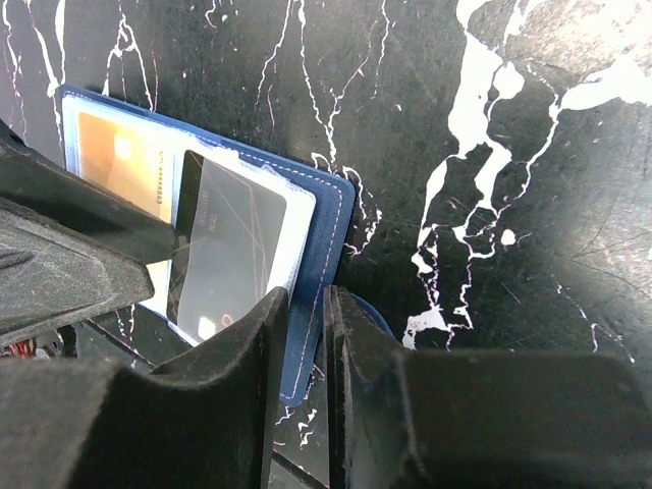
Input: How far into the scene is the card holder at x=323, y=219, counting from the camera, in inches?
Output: 5.6 inches
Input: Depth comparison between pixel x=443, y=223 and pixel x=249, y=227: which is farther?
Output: Pixel x=249, y=227
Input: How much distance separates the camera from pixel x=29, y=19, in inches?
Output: 7.8 inches
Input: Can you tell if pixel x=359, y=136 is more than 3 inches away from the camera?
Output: Yes
